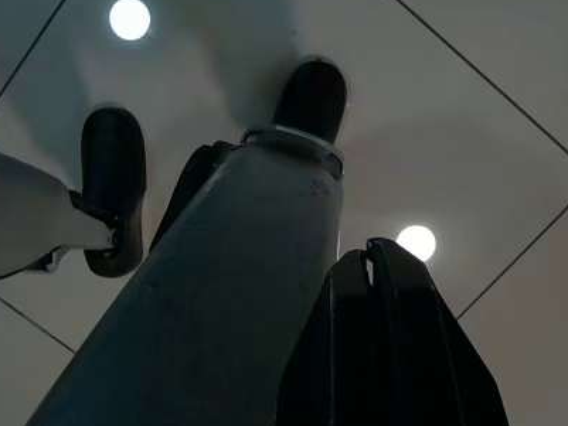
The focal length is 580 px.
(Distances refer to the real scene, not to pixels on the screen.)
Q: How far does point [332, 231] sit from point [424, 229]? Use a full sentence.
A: Point [332, 231] lies at a distance from point [424, 229] of about 449 mm.
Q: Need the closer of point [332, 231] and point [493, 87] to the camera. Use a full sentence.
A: Looking at point [332, 231] and point [493, 87], what sits nearer the lens is point [332, 231].
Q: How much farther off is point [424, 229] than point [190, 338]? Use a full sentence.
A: Point [424, 229] is farther from the camera than point [190, 338] by 503 mm.
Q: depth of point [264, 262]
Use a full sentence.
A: The image puts point [264, 262] at a depth of 154 mm.
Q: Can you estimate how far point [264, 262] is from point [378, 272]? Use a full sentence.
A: As the crow flies, point [378, 272] to point [264, 262] is 64 mm.
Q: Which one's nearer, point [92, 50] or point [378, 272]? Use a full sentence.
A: Between point [92, 50] and point [378, 272], the one more in the foreground is point [378, 272].
